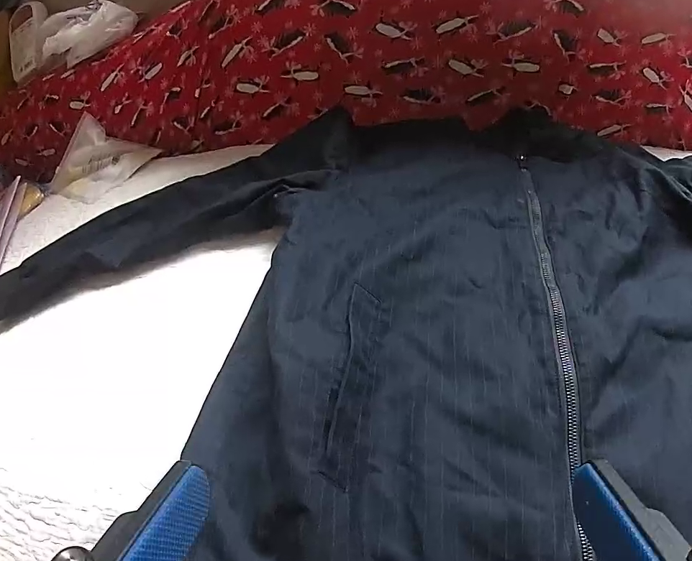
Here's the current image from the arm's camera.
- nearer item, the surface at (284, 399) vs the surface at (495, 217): surface at (284, 399)
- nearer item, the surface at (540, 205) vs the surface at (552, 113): surface at (540, 205)
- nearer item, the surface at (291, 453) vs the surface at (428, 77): surface at (291, 453)
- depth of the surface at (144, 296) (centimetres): 41.8
